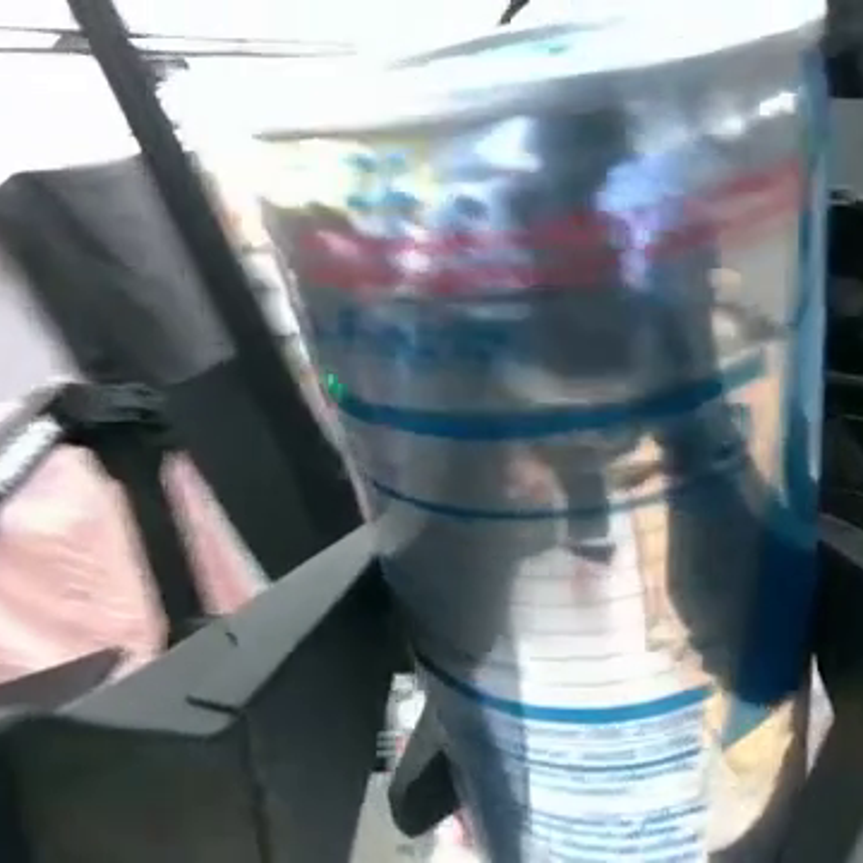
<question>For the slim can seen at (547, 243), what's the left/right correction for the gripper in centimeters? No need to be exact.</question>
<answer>1 centimetre left</answer>
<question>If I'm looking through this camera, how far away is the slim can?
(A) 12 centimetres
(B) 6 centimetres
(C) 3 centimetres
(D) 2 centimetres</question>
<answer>B</answer>
